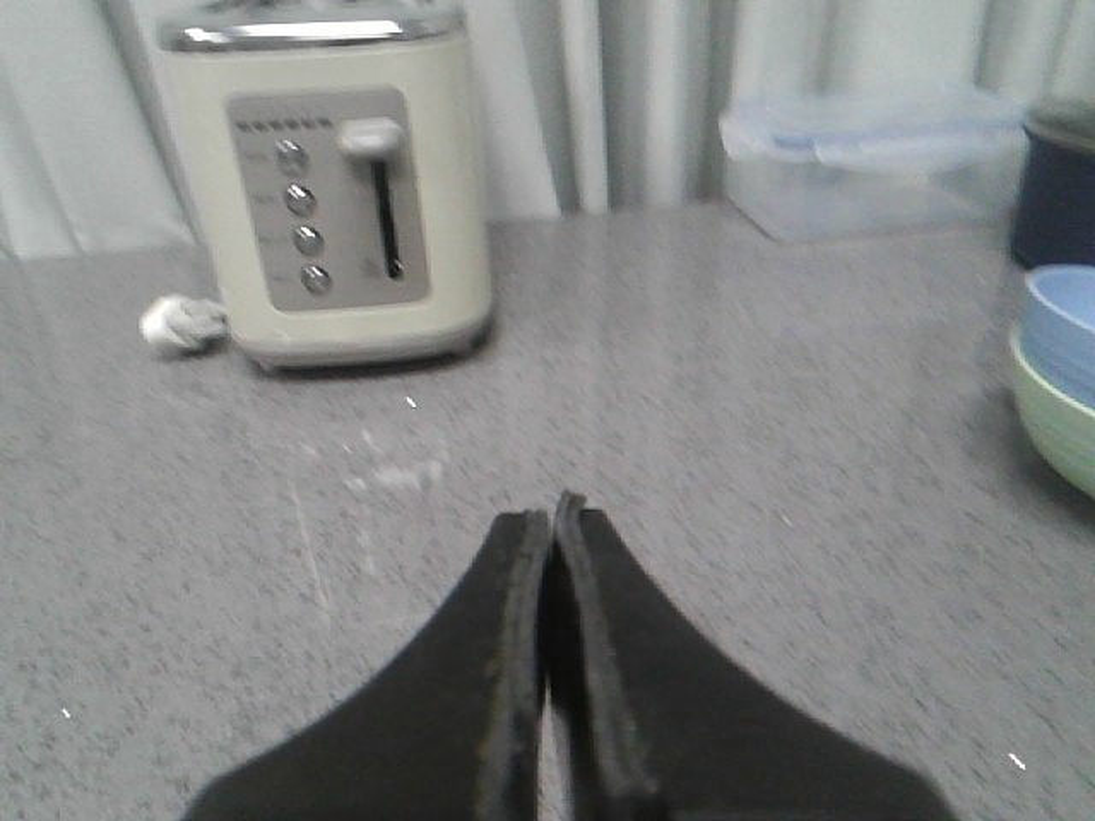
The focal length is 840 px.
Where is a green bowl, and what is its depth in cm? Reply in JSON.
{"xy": [1058, 423], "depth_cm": 32.7}
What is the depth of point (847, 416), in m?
0.419
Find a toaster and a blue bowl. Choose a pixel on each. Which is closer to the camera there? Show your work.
Toaster: at (325, 115), depth ≈ 39.4 cm
Blue bowl: at (1058, 312), depth ≈ 31.7 cm
Compare the depths: 31.7 < 39.4
Answer: blue bowl
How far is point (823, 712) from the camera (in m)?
0.270
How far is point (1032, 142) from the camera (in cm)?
53.6
